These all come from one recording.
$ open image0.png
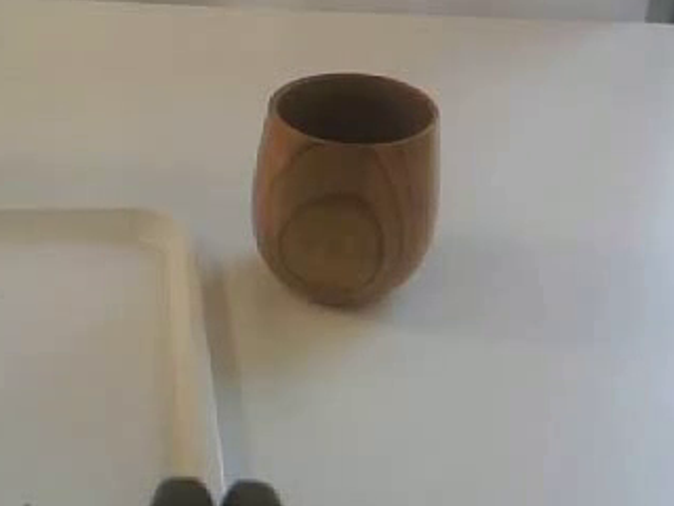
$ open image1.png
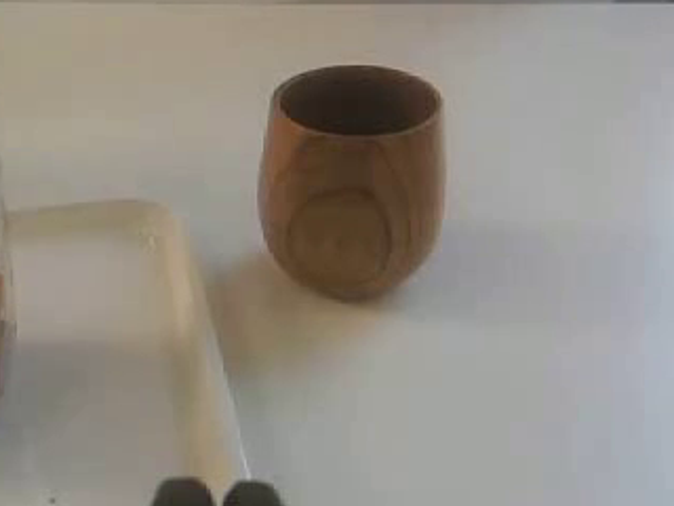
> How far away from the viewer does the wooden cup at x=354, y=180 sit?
Approximately 41.1 centimeters
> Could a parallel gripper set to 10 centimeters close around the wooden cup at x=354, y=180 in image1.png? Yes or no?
Yes
